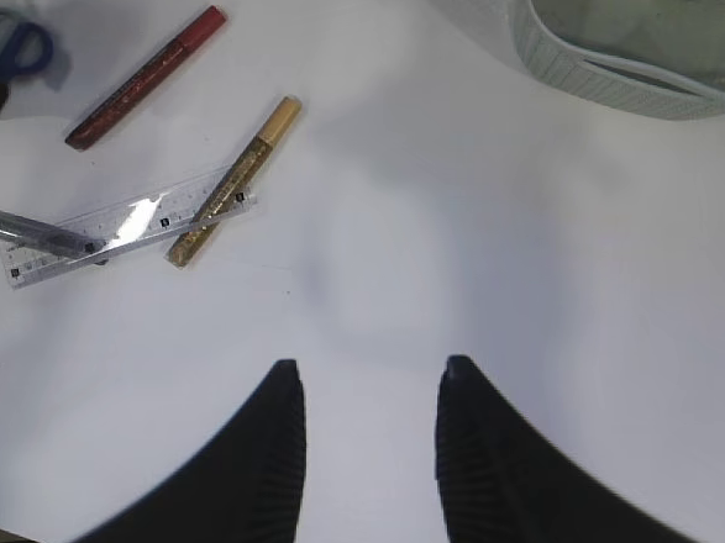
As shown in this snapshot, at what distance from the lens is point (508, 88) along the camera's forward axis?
1.267 ft

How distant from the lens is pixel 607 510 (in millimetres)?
70

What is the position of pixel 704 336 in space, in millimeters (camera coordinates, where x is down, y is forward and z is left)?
(40, 373, -210)

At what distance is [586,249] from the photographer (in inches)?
14.94

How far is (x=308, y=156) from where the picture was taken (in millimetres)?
395

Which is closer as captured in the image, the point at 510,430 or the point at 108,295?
the point at 510,430

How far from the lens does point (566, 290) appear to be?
14.95 inches

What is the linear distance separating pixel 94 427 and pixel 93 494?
42 millimetres

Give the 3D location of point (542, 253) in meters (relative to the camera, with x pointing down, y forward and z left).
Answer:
(-0.011, 0.381, -0.114)

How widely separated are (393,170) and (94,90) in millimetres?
207

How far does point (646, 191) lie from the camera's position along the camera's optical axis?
378 millimetres

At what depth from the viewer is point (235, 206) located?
38.8 cm

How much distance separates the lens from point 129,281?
0.401m

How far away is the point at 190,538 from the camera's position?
0.065 meters

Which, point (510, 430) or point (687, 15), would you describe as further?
point (687, 15)

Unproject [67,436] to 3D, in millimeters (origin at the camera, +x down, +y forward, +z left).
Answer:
(106, 400, 189)

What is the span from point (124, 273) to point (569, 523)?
0.380 m

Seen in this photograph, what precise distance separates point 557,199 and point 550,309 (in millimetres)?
70

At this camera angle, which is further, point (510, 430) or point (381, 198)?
point (381, 198)

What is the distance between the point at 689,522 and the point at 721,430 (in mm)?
59

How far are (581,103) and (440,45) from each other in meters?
0.098
